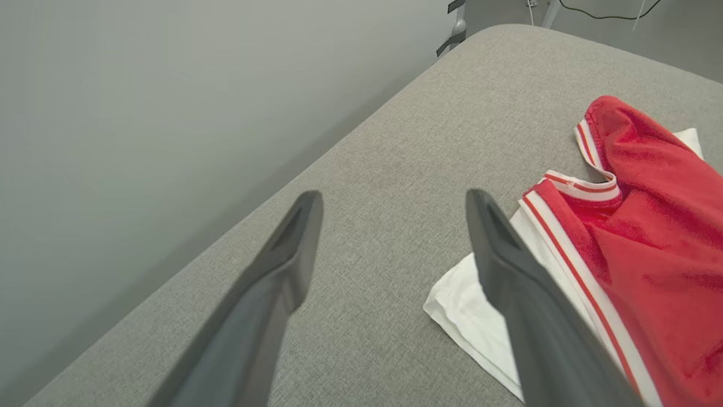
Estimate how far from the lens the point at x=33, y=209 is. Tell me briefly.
The range from the camera to the point at x=33, y=209 is 0.378 m.
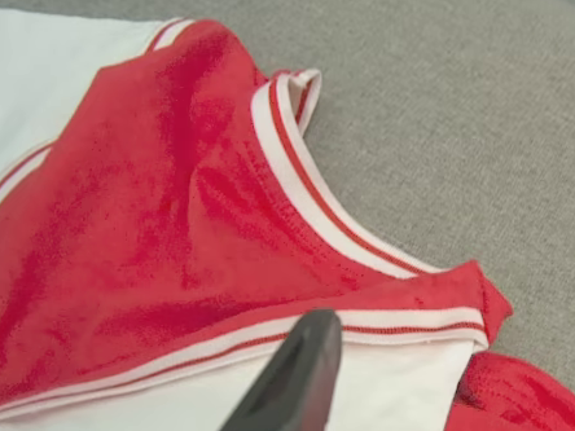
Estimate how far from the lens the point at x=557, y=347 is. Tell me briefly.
The range from the camera to the point at x=557, y=347 is 0.232 m.
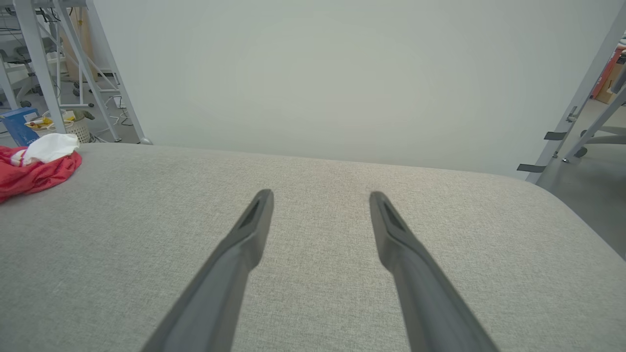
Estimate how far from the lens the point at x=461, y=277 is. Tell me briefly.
The range from the camera to the point at x=461, y=277 is 0.251 m.
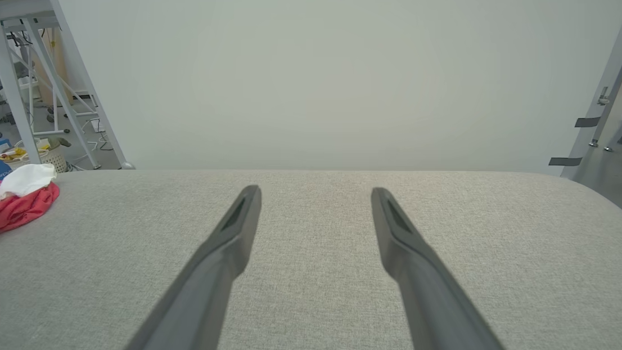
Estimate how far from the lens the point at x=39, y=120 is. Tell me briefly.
The range from the camera to the point at x=39, y=120 is 2.154 m.
